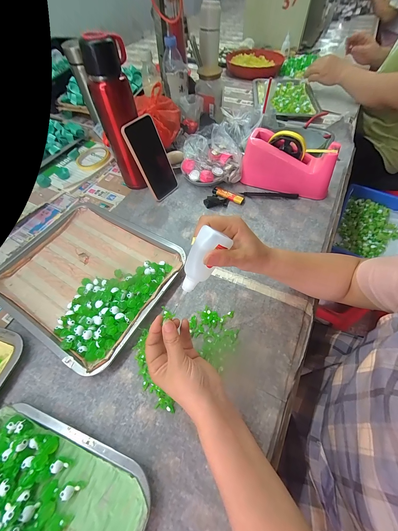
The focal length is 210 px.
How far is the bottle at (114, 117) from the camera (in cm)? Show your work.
Endpoints: (99, 31), (133, 189)
Real size: about 34.0 cm
Apparent size = sqrt((133 - 99)^2 + (189 - 31)^2) = 162 px
Depth = focal length * real size / apparent size = 210 * 34.0 / 162 = 44.1 cm
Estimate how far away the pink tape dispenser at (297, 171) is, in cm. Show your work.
Endpoints: (244, 153), (333, 172)
Real size: about 20.9 cm
Apparent size = sqrt((333 - 244)^2 + (172 - 153)^2) = 91 px
Depth = focal length * real size / apparent size = 210 * 20.9 / 91 = 48.2 cm
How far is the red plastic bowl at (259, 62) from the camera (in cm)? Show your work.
Endpoints: (226, 63), (284, 59)
Real size: about 25.3 cm
Apparent size = sqrt((284 - 226)^2 + (63 - 59)^2) = 58 px
Depth = focal length * real size / apparent size = 210 * 25.3 / 58 = 91.6 cm
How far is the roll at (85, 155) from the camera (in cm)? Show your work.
Endpoints: (77, 166), (109, 150)
Real size: about 10.1 cm
Apparent size = sqrt((109 - 77)^2 + (166 - 150)^2) = 36 px
Depth = focal length * real size / apparent size = 210 * 10.1 / 36 = 58.9 cm
